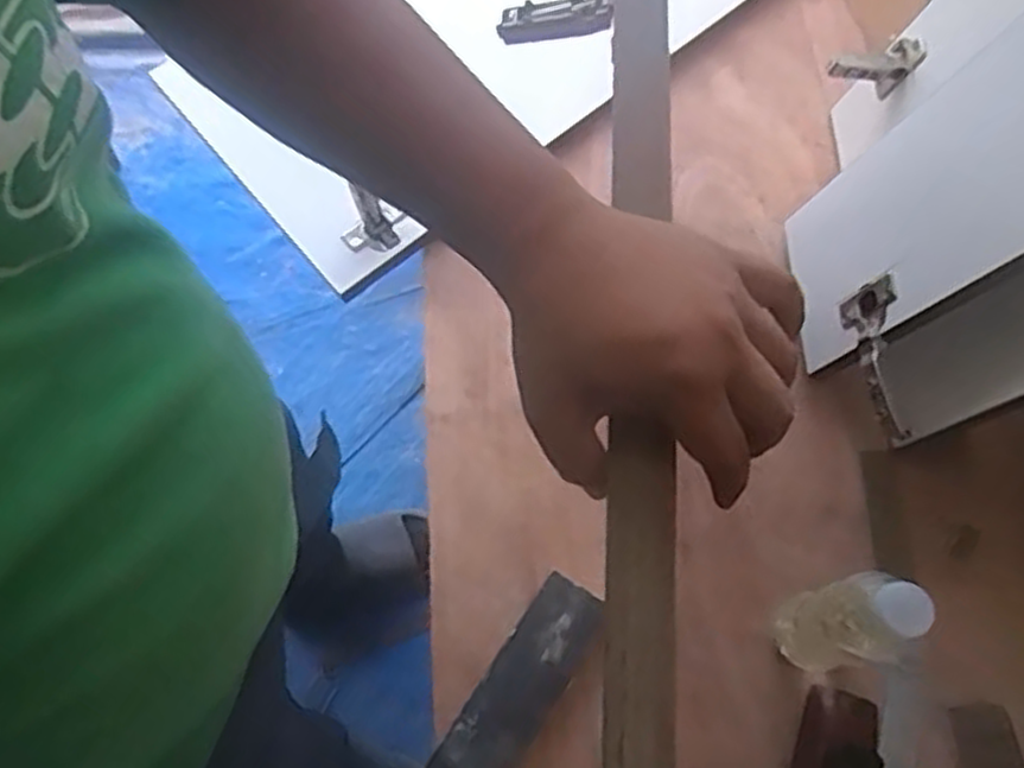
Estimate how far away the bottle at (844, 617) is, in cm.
59.7
